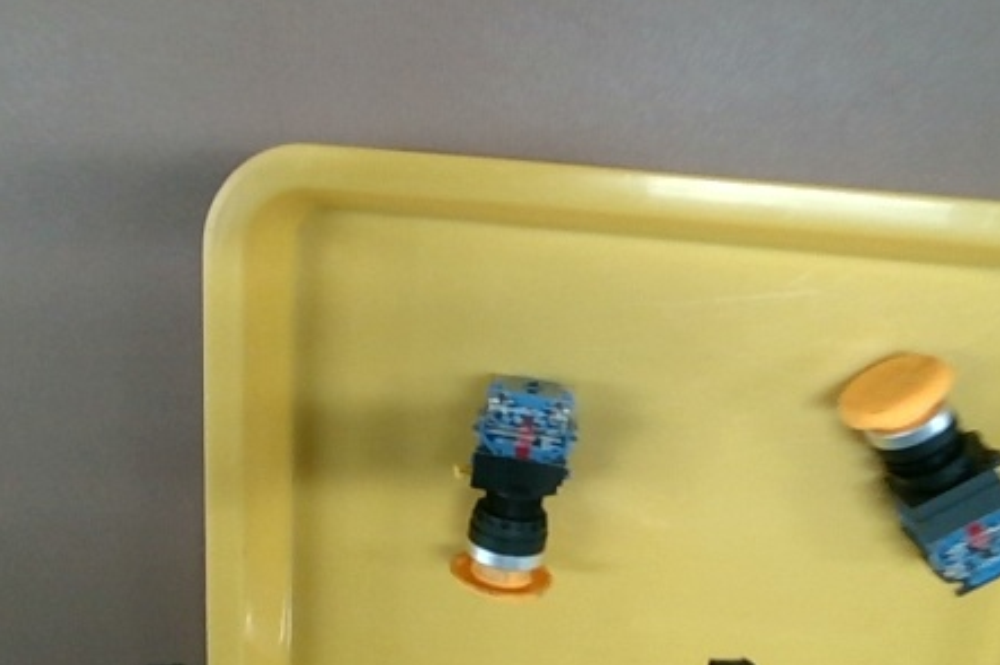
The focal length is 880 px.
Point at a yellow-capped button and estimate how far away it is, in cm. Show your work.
Position in the image: (901, 390)
Endpoints: (845, 421), (948, 369)
Size in the image = sqrt((948 - 845)^2 + (421 - 369)^2) = 115 px
Physical size ≈ 3.7 cm
Distance = focal length * physical size / size in the image = 880 * 3.7 / 115 = 28.3 cm
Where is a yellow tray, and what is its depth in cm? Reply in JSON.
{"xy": [707, 311], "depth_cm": 31.0}
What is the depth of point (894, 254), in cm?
29.6
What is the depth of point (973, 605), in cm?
33.2
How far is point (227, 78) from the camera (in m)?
0.30
